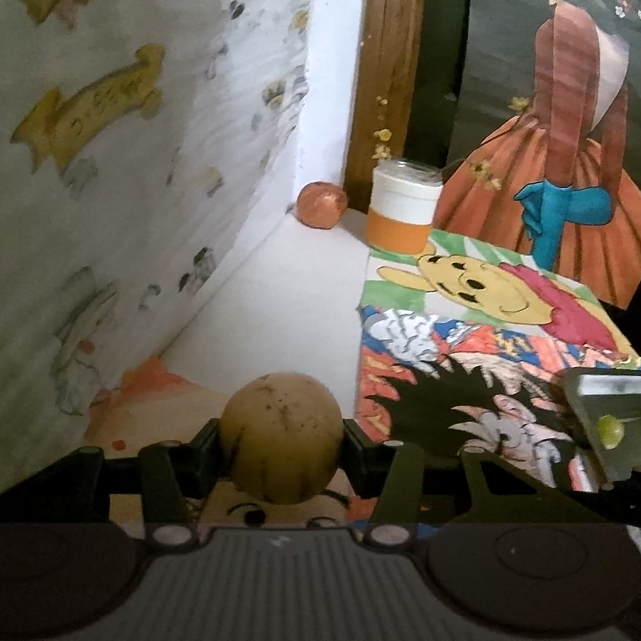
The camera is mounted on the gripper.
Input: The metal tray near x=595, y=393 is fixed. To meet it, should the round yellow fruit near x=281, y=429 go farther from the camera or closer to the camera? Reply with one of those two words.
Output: farther
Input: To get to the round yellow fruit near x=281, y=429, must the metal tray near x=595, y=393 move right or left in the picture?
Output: left
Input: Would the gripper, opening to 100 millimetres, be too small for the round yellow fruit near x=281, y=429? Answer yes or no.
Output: no
